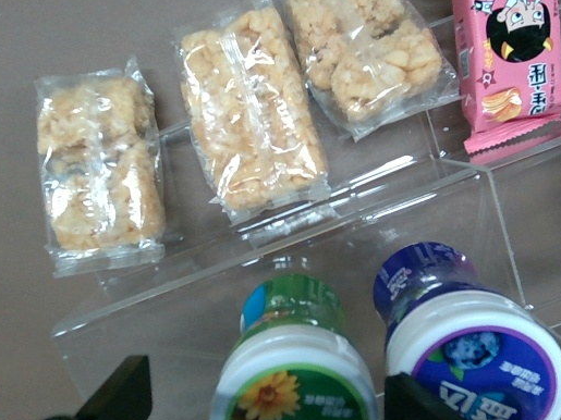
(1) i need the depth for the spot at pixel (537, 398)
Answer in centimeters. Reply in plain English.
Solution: The distance between the lens and the spot at pixel (537, 398) is 12.7 cm.
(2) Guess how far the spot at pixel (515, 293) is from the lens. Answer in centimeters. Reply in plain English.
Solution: The camera is separated from the spot at pixel (515, 293) by 28.9 cm.
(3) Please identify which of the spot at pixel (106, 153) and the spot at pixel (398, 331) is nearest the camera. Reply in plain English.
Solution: Between the spot at pixel (398, 331) and the spot at pixel (106, 153), the nearer to the camera turns out to be the spot at pixel (398, 331).
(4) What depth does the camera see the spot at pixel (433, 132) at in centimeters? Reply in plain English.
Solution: From the lens, the spot at pixel (433, 132) is about 27.6 cm away.
